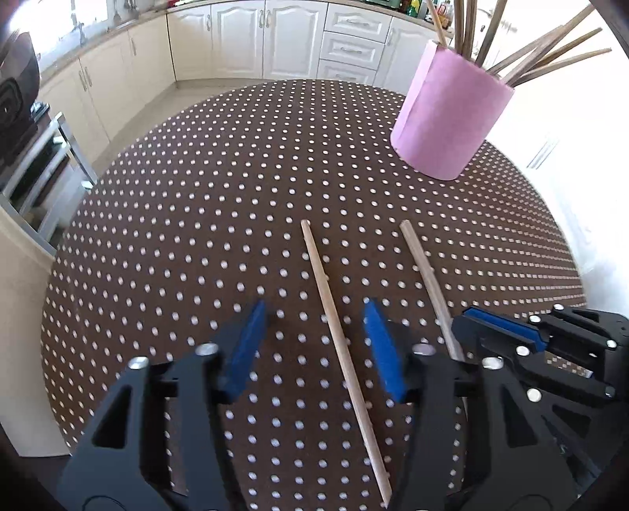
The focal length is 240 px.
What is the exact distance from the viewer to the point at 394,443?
0.096 m

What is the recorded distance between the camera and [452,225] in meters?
0.175

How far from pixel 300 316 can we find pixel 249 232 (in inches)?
2.47

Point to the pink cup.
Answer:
[448, 118]

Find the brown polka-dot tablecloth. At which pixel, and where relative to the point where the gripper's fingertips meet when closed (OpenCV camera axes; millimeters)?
(196,196), offset (-87, -68, 30)

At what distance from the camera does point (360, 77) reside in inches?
55.06

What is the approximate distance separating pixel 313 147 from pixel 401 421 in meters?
0.211

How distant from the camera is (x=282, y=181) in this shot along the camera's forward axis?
0.175 m

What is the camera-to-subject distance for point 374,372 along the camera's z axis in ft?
0.390

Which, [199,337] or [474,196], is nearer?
[199,337]

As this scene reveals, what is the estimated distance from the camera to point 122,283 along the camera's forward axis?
0.398ft

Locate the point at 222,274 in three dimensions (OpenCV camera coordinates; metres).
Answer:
(-0.056, 0.019, 0.136)

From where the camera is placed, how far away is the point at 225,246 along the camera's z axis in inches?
5.76

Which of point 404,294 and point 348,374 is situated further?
point 404,294

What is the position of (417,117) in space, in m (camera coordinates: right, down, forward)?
(0.081, -0.100, 0.164)

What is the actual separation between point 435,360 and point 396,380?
1.5 centimetres

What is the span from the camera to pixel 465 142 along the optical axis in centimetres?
15.7

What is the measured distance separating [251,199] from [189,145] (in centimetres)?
9.6

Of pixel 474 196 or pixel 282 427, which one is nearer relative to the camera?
pixel 282 427
